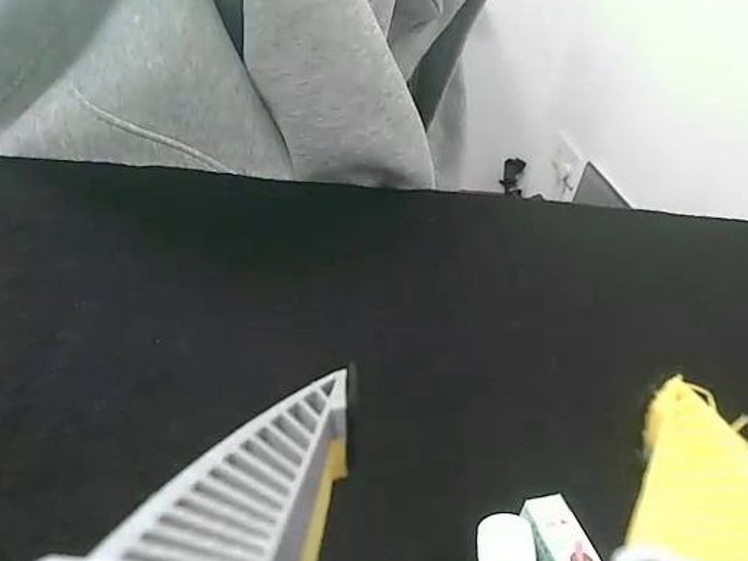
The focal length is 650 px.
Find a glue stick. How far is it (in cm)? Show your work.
Pixel: (502, 551)
Edge pixels: (477, 547), (535, 547)
Size in pixels = 535 - 477 = 58 px
Physical size ≈ 1.9 cm
Depth = focal length * physical size / size in pixels = 650 * 1.9 / 58 = 21.3 cm
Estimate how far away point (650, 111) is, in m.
1.13
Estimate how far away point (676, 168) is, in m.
1.06
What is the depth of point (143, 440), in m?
0.26
